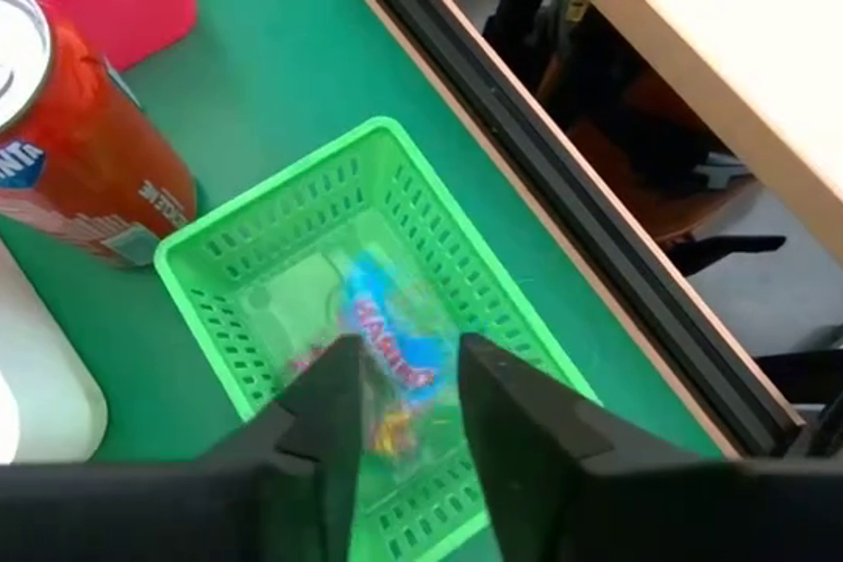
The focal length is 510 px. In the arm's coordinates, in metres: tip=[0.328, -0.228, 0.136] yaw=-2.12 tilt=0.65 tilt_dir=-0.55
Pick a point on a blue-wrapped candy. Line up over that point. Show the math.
Blue-wrapped candy: at (383, 337)
Where the gripper would land: (380, 401)
Error right in the picture ≈ 0.002 m
Error up in the picture ≈ 0.028 m
Picture right, in the arm's axes = (cos(yaw), sin(yaw)) = (cos(-2.12), sin(-2.12)) = (-0.522, -0.853)
Picture up, in the arm's axes = (-sin(yaw), cos(yaw)) = (0.853, -0.522)
Move = error right · picture right + error up · picture up = 0.002 · (-0.522, -0.853) + 0.028 · (0.853, -0.522) = (0.023, -0.016) m
Goal = tip + move = (0.328, -0.228) + (0.023, -0.016) = (0.351, -0.244) m
Length of the move = √(0.023² + (-0.016)²) = 0.028 m
Lined up before moving (within 0.02 m)? 0.028 ≥ 0.02, so no
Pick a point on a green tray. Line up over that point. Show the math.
Green tray: at (219, 248)
Where the gripper would land: (380, 401)
Error right in the picture ≈ -0.068 m
Error up in the picture ≈ 0.060 m
Picture right, in the arm's axes = (cos(yaw), sin(yaw)) = (cos(-2.12), sin(-2.12)) = (-0.522, -0.853)
Picture up, in the arm's axes = (-sin(yaw), cos(yaw)) = (0.853, -0.522)
Move = error right · picture right + error up · picture up = -0.068 · (-0.522, -0.853) + 0.060 · (0.853, -0.522) = (0.087, 0.027) m
Goal = tip + move = (0.328, -0.228) + (0.087, 0.027) = (0.415, -0.201) m
Length of the move = √(0.087² + 0.027²) = 0.091 m
Lined up before moving (within 0.02 m)? 0.091 ≥ 0.02, so no
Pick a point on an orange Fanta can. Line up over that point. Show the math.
Orange Fanta can: at (0, 108)
Where the gripper would land: (380, 401)
Error right in the picture ≈ -0.109 m
Error up in the picture ≈ 0.072 m
Picture right, in the arm's axes = (cos(yaw), sin(yaw)) = (cos(-2.12), sin(-2.12)) = (-0.522, -0.853)
Picture up, in the arm's axes = (-sin(yaw), cos(yaw)) = (0.853, -0.522)
Move = error right · picture right + error up · picture up = -0.109 · (-0.522, -0.853) + 0.072 · (0.853, -0.522) = (0.118, 0.055) m
Goal = tip + move = (0.328, -0.228) + (0.118, 0.055) = (0.446, -0.173) m
Length of the move = √(0.118² + 0.055²) = 0.130 m
Lined up before moving (within 0.02 m)? 0.130 ≥ 0.02, so no
